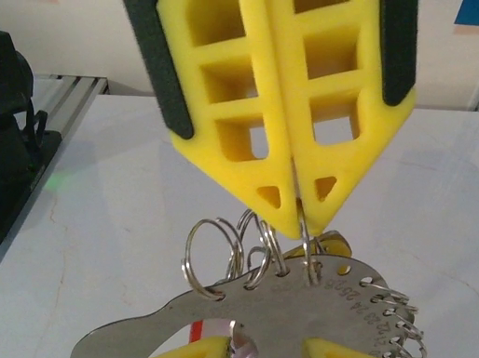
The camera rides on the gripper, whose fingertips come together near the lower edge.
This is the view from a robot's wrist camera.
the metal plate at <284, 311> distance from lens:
106 millimetres.
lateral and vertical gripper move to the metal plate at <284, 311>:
5 millimetres to the right / 1 millimetre up.
